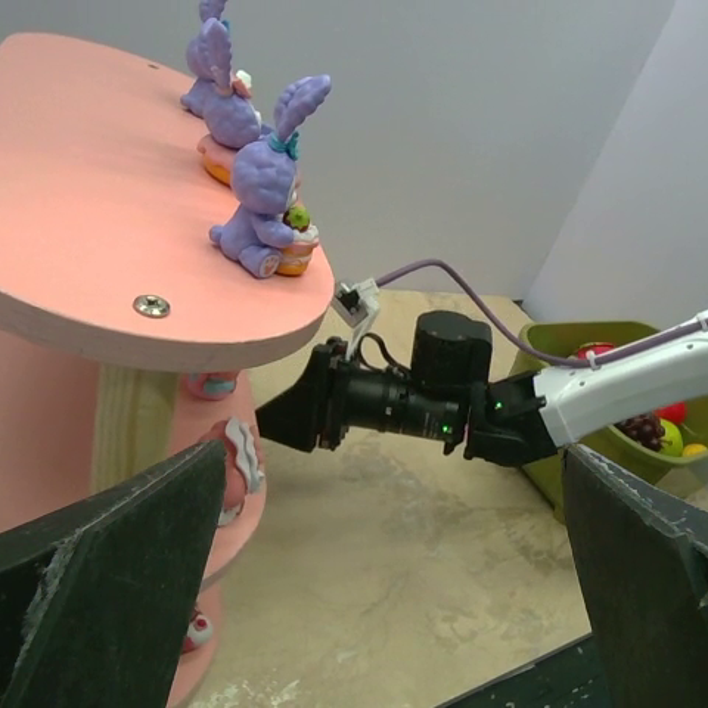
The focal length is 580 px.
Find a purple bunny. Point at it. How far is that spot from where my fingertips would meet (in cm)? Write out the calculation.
Where the fingertips would meet: at (390, 453), depth ≈ 14.8 cm
Purple bunny: at (254, 236), depth ≈ 26.5 cm
Ahead = object depth - fingertip depth = 26.5 - 14.8 = 11.7 cm
Right of the fingertips ≈ -7.0 cm
Down from the fingertips ≈ -8.1 cm
Distance = √(ahead² + right² + down²) = √(11.7² + (-7.0)² + (-8.1)²) = 15.9 cm
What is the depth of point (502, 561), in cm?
66.6
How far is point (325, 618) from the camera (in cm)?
52.9
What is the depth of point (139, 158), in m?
0.32
